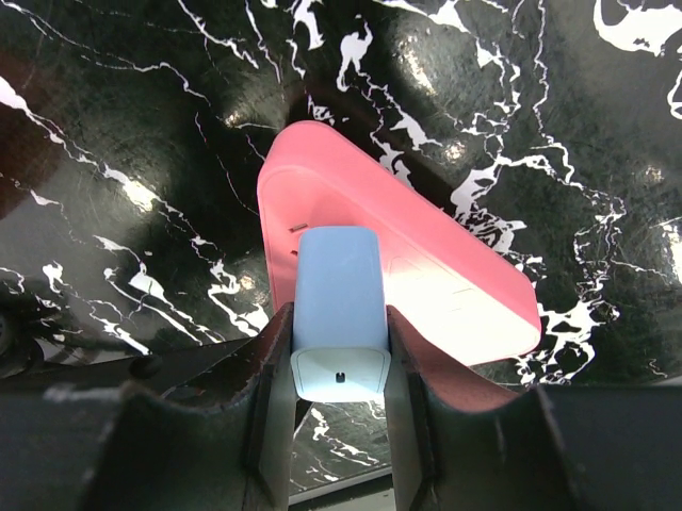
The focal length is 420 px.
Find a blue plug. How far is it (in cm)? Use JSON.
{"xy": [339, 309], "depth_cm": 12.0}
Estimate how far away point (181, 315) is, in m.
0.24
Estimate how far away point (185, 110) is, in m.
0.16
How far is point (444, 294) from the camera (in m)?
0.16
